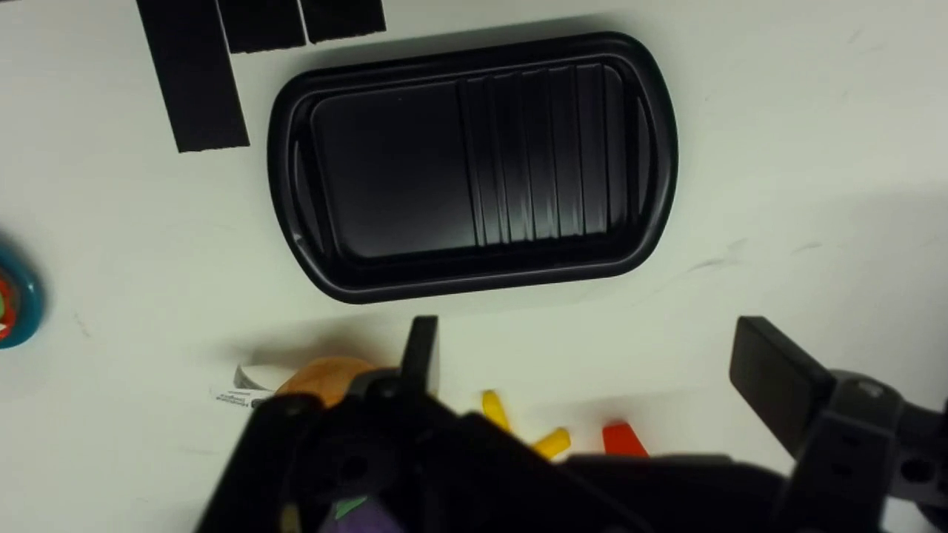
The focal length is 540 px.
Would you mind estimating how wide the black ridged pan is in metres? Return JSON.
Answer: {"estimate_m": 0.154}
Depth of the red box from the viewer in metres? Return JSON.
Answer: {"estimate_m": 0.426}
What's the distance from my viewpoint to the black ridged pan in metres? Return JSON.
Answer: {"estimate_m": 0.373}
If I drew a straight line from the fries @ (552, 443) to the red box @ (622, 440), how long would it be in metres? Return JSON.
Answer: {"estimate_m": 0.055}
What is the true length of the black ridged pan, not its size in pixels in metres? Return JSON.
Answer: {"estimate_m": 0.258}
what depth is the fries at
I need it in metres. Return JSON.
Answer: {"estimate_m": 0.439}
